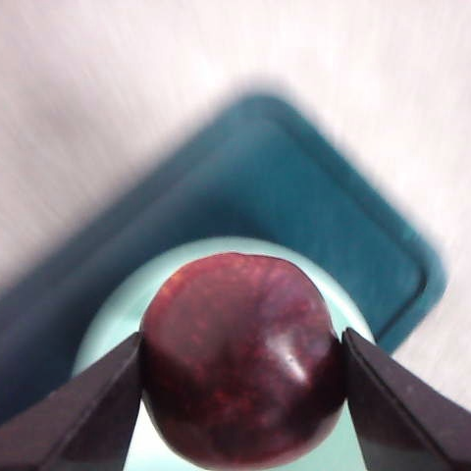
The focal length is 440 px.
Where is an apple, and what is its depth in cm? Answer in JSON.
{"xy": [243, 380], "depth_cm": 10.0}
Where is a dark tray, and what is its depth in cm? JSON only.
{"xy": [259, 176], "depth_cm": 26.2}
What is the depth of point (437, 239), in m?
0.267
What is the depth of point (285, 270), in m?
0.118
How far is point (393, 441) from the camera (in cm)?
8.7
